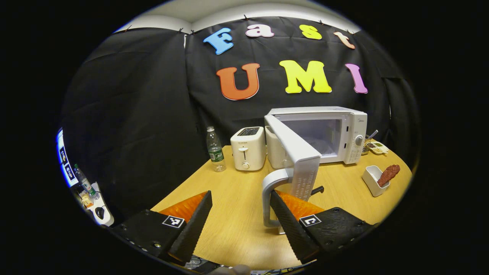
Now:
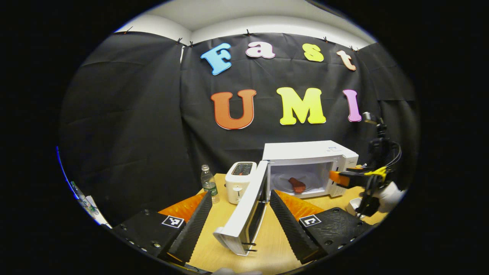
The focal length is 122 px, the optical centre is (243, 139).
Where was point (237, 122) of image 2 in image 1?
[243, 92]
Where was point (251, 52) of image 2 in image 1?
[251, 33]
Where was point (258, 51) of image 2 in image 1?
[257, 32]
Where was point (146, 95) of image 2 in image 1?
[154, 76]
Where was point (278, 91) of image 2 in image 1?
[281, 63]
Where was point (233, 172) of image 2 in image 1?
[239, 134]
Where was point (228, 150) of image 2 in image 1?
[235, 120]
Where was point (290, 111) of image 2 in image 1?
[295, 80]
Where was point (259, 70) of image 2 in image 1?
[261, 47]
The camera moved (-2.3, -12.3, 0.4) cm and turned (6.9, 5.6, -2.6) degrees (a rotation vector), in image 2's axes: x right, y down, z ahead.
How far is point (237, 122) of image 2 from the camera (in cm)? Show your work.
In image 1: (243, 92)
Lens distortion: too large to triangulate
Estimated depth ≈ 78.7 cm
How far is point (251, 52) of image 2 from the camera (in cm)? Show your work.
In image 1: (251, 33)
Lens distortion: too large to triangulate
Estimated depth ≈ 71.4 cm
